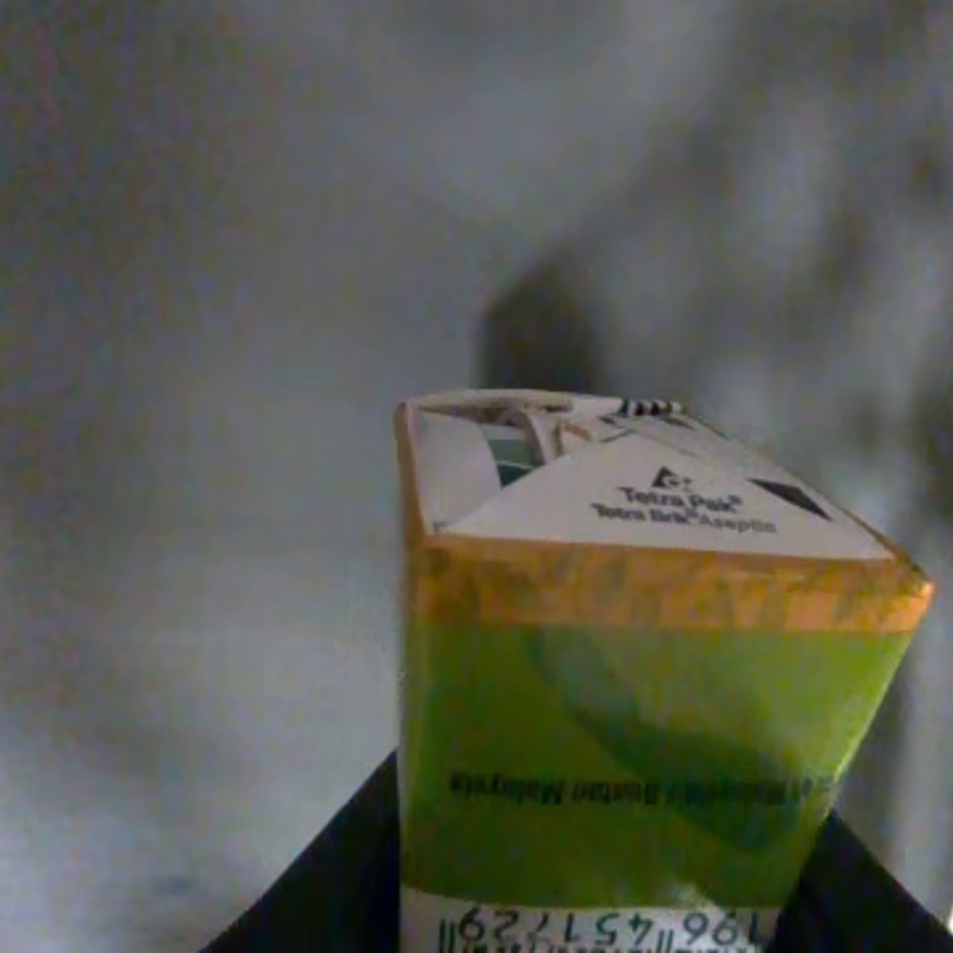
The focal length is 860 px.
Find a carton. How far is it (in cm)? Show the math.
Location: (660, 607)
Opposite edges: (403, 672), (893, 672)
Apparent size = 893 - 403 = 490 px
Physical size: about 3.4 cm
Distance from the camera = focal length * physical size / apparent size = 860 * 3.4 / 490 = 6.0 cm
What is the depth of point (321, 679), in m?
0.121
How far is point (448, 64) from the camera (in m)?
0.104
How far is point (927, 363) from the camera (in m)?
0.123
